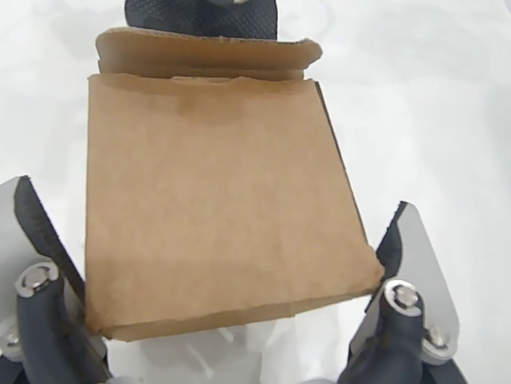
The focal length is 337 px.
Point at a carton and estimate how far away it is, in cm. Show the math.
Position in the image: (209, 191)
Opposite edges: (86, 185), (348, 179)
Size in the image = sqrt((348 - 86)**2 + (185 - 179)**2) = 262 px
Physical size ~ 7.8 cm
Distance = focal length * physical size / size in the image = 337 * 7.8 / 262 = 10.0 cm
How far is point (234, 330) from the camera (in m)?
0.157
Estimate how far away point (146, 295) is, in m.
0.081
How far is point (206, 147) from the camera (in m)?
0.104
